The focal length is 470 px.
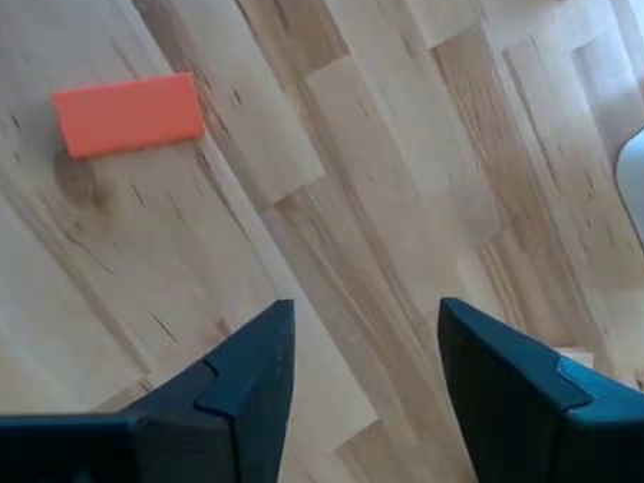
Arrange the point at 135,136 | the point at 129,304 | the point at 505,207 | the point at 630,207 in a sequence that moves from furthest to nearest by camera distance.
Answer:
1. the point at 630,207
2. the point at 505,207
3. the point at 129,304
4. the point at 135,136

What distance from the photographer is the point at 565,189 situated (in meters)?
0.305

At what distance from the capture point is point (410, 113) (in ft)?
0.879

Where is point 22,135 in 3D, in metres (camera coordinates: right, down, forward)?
(-0.138, -0.049, 0.214)

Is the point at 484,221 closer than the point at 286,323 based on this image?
No

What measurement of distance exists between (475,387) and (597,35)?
1.010 ft

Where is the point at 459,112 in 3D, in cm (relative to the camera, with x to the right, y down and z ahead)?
(8.3, -7.7, 27.7)

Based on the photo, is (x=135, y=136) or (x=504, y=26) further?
(x=504, y=26)

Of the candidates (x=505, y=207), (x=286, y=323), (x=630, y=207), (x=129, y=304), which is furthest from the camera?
(x=630, y=207)

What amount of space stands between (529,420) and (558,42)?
29.6cm

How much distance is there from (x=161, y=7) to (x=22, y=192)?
11.0cm

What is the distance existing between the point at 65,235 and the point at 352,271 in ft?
0.488

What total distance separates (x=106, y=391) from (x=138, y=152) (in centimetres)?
12.2

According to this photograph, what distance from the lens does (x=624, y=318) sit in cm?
33.3

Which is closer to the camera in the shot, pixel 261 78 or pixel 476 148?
pixel 261 78

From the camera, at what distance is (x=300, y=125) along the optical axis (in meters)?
0.250

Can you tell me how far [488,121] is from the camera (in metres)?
0.283

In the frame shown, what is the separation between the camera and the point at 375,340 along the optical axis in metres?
0.277

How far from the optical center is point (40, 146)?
21.6 cm

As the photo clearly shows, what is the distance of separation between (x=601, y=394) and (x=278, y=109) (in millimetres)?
214

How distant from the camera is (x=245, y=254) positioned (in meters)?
0.249

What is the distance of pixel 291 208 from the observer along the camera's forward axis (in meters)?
0.254

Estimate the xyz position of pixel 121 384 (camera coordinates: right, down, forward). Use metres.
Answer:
(-0.103, 0.073, 0.238)
